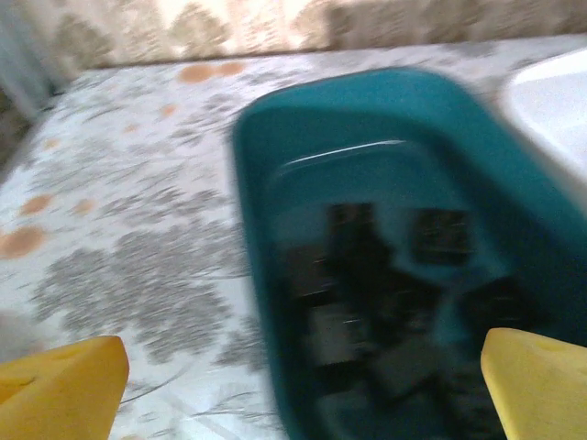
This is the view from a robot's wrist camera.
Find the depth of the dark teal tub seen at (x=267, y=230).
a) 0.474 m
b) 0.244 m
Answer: b) 0.244 m
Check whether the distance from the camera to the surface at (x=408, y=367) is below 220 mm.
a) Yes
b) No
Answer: a) Yes
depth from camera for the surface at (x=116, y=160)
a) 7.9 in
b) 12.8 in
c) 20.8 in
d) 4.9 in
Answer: b) 12.8 in
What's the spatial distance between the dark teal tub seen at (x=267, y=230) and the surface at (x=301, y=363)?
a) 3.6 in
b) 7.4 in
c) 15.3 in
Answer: a) 3.6 in
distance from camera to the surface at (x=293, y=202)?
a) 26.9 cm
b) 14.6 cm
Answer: a) 26.9 cm
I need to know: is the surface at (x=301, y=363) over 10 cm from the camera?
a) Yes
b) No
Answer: a) Yes
